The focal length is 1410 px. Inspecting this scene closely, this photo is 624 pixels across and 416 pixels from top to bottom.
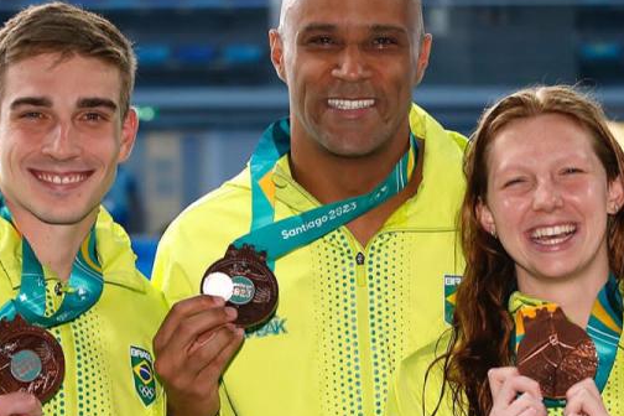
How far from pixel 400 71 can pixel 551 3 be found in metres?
13.2

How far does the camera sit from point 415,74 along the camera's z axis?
9.08 feet

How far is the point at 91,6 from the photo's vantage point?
53.0 ft

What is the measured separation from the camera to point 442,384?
220cm

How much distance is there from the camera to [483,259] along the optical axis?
7.73 ft

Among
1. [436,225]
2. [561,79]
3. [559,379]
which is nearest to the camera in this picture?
[559,379]

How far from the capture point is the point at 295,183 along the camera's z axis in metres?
2.79

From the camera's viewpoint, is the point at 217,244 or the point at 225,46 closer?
the point at 217,244

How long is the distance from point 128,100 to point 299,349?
21.7 inches

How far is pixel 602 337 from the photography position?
217 cm

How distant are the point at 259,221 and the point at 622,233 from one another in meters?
0.73

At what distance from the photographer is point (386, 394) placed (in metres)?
2.45

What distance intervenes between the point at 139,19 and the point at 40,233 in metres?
14.2

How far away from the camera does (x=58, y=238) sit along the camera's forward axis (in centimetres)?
249

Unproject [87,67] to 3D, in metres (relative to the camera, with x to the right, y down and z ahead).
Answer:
(-0.39, -0.24, 2.46)

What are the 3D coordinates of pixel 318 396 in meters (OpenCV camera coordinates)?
(0.01, 0.35, 2.57)

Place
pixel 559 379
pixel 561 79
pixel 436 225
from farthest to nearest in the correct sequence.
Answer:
pixel 561 79 → pixel 436 225 → pixel 559 379

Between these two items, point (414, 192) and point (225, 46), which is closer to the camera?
point (414, 192)

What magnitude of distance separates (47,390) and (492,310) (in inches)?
28.6

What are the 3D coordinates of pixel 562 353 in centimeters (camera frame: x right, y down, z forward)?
(37, 21, 205)

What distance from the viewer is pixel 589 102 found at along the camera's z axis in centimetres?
232

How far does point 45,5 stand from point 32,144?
0.91 feet
